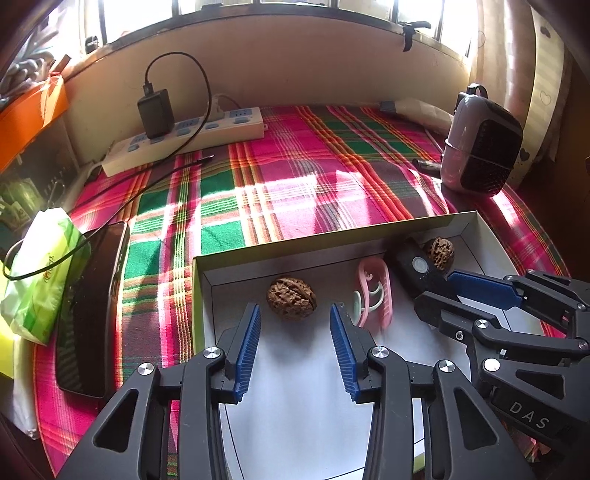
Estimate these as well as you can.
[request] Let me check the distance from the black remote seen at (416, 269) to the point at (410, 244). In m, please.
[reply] ~0.022 m
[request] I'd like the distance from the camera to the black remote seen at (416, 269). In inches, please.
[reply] 5.4 in from the camera.
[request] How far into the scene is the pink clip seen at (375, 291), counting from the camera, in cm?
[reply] Approximately 13.8 cm.
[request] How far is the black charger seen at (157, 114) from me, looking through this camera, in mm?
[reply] About 229 mm from the camera.
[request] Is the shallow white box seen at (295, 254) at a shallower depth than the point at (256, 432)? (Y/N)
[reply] N
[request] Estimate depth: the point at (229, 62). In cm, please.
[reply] Roughly 27.8 cm.
